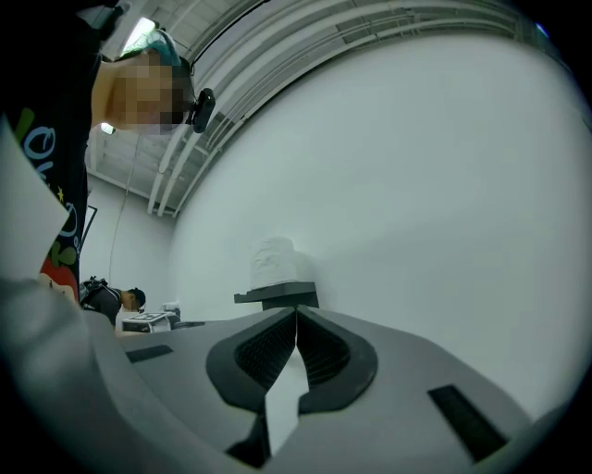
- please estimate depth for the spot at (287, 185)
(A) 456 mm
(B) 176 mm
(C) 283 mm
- A
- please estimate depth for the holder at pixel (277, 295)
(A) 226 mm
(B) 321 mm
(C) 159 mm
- A
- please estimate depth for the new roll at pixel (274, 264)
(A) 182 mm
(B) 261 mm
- B
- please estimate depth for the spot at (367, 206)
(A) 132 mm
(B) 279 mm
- B
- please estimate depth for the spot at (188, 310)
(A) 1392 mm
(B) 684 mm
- B
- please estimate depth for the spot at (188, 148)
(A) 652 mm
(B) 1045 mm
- B
